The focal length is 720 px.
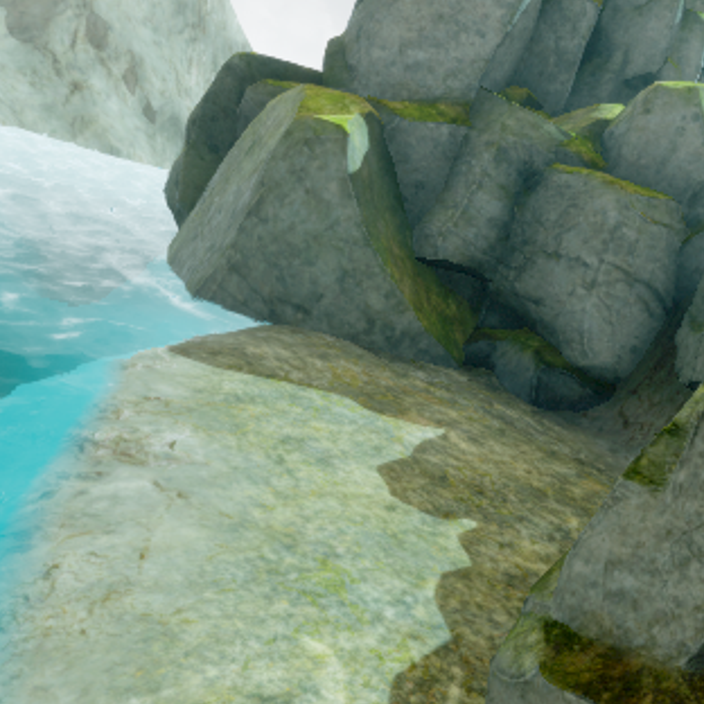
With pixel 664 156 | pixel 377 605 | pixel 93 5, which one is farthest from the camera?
pixel 93 5

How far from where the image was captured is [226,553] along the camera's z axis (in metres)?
7.75

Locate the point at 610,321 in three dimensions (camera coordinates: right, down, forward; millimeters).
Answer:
(6564, -769, 17651)

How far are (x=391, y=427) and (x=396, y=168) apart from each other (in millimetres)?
9591

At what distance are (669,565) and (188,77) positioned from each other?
183ft

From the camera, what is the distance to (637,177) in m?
18.4

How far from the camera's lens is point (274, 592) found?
723cm

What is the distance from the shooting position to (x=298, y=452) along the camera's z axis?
10949mm

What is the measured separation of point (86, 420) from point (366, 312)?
9.17 meters

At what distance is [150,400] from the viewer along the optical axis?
1178 cm

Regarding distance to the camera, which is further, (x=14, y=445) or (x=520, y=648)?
(x=14, y=445)

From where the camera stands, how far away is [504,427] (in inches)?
609

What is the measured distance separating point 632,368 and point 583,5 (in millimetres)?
11819

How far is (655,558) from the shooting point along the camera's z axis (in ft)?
13.9

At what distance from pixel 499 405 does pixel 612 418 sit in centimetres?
303

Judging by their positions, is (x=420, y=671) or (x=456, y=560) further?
(x=456, y=560)

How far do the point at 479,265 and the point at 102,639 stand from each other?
1551 cm

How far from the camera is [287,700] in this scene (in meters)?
5.67

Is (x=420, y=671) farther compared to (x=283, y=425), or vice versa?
(x=283, y=425)

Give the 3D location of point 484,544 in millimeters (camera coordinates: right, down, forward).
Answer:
(1821, 2661, 9526)

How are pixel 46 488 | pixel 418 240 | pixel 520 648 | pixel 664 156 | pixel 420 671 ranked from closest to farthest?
pixel 520 648 → pixel 420 671 → pixel 46 488 → pixel 664 156 → pixel 418 240

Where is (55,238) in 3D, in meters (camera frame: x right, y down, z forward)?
(-14.50, -5.37, 41.76)

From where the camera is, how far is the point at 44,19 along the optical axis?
163 ft
